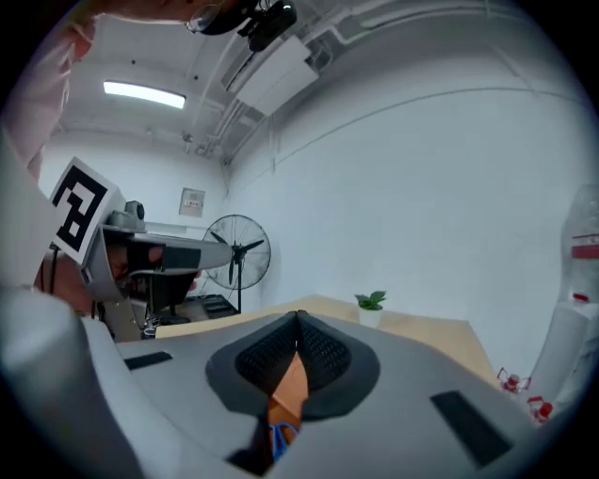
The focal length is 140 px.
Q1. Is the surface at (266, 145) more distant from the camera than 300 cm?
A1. nope

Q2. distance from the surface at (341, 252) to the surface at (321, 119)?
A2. ~127.6 cm

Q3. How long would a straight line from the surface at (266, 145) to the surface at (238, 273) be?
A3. ~174.5 cm

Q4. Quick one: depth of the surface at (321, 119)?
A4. ~112.9 cm

